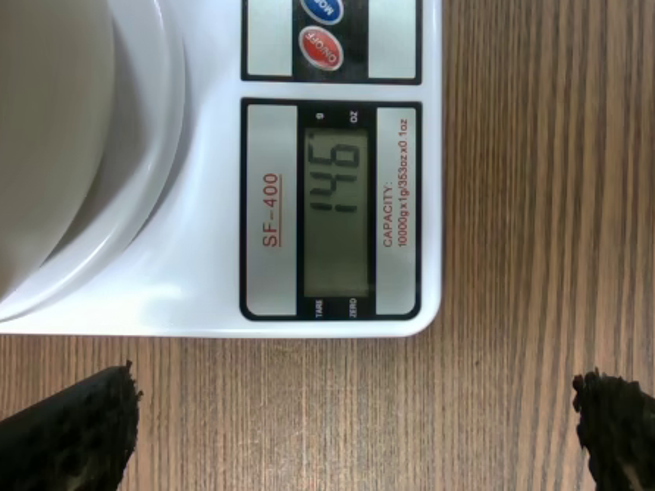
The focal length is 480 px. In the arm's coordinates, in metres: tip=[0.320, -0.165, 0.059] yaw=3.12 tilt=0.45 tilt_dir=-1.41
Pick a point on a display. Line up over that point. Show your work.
Display: at (337, 146)
Where the gripper would land: (382, 334)
Offset right in the picture ≈ -0.015 m
Offset up in the picture ≈ 0.058 m
Picture right, in the arm's axes = (cos(yaw), sin(yaw)) = (cos(3.12), sin(3.12)) = (-1.000, 0.022)
Picture up, in the arm's axes = (-sin(yaw), cos(yaw)) = (-0.022, -1.000)
Move = offset right × picture right + offset up × picture up = -0.015 × (-1.000, 0.022) + 0.058 × (-0.022, -1.000) = (0.014, -0.058) m
Target = tip + move = (0.320, -0.165) + (0.014, -0.058) = (0.334, -0.223) m
Length of the move = √(0.014² + (-0.058)²) = 0.060 m
Lined up to begin with (within 0.02 m)? 0.060 ≥ 0.02, so no
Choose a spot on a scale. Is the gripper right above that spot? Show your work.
Scale: at (256, 231)
Where the gripper would land: (382, 334)
Offset right in the picture ≈ -0.039 m
Offset up in the picture ≈ 0.031 m
Picture right, in the arm's axes = (cos(yaw), sin(yaw)) = (cos(3.12), sin(3.12)) = (-1.000, 0.022)
Picture up, in the arm's axes = (-sin(yaw), cos(yaw)) = (-0.022, -1.000)
Move = offset right × picture right + offset up × picture up = -0.039 × (-1.000, 0.022) + 0.031 × (-0.022, -1.000) = (0.038, -0.032) m
Target = tip + move = (0.320, -0.165) + (0.038, -0.032) = (0.358, -0.197) m
Length of the move = √(0.038² + (-0.032)²) = 0.050 m
Lined up (within 0.02 m)? 0.050 ≥ 0.02, so no
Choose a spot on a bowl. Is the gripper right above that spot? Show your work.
Bowl: at (18, 158)
Where the gripper would land: (382, 334)
Offset right in the picture ≈ -0.057 m
Offset up in the picture ≈ 0.045 m
Picture right, in the arm's axes = (cos(yaw), sin(yaw)) = (cos(3.12), sin(3.12)) = (-1.000, 0.022)
Picture up, in the arm's axes = (-sin(yaw), cos(yaw)) = (-0.022, -1.000)
Move = offset right × picture right + offset up × picture up = -0.057 × (-1.000, 0.022) + 0.045 × (-0.022, -1.000) = (0.056, -0.046) m
Target = tip + move = (0.320, -0.165) + (0.056, -0.046) = (0.376, -0.211) m
Length of the move = √(0.056² + (-0.046)²) = 0.072 m
Lined up (within 0.02 m)? 0.072 ≥ 0.02, so no
